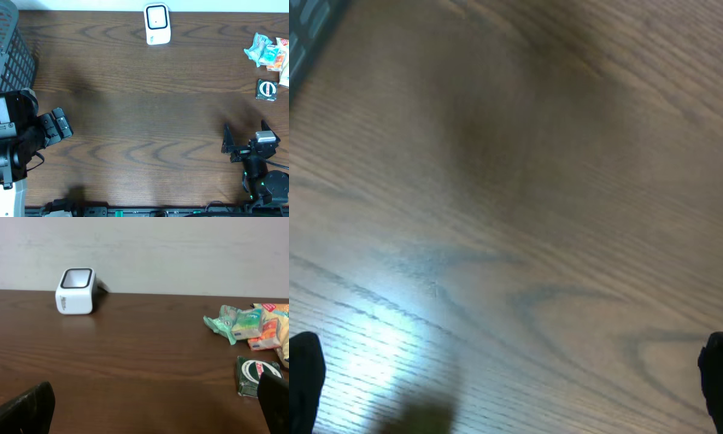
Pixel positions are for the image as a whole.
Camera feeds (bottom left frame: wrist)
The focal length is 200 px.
- Along the approach direction, how far must the gripper still advance to reach the teal packet at (230, 322)?
- 31.0 cm
- Is the teal packet at (230, 322) left or right of the gripper, and by how much?
- 16.5 cm to the right
